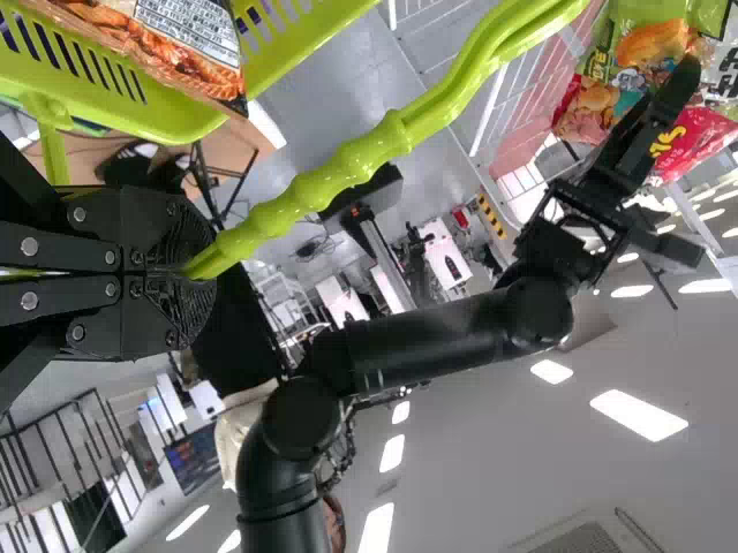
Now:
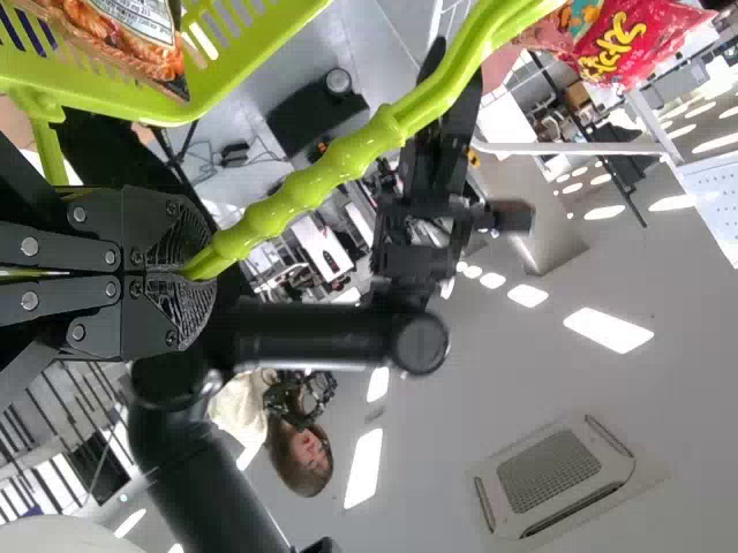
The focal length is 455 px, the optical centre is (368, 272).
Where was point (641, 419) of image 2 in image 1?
[678, 519]
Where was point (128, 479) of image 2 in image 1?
[124, 536]
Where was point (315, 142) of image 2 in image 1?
[348, 207]
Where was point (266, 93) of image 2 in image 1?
[304, 158]
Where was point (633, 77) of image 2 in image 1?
[672, 172]
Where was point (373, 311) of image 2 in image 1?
moved
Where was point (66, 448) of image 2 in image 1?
[67, 496]
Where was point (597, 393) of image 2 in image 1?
[628, 483]
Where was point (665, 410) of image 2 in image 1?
[706, 511]
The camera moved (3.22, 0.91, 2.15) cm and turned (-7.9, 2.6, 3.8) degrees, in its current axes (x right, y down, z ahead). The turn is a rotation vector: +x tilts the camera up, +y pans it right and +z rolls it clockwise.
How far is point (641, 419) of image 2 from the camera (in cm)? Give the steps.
In image 1: (678, 519)
Lens distortion: small
With the camera's turn undone = (678, 519) rotated by (7.9, -2.6, -3.8) degrees = (644, 419)
Shift in x = 644 - 641 = 3 px, too small to triangulate
Depth by eye ~ 249.0 cm
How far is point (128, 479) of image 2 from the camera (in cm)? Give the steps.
In image 1: (124, 536)
Lens distortion: small
With the camera's turn undone = (124, 536) rotated by (7.9, -2.6, -3.8) degrees = (130, 478)
Shift in x = 130 - 128 = 2 px, too small to triangulate
Depth by eye ~ 702.1 cm
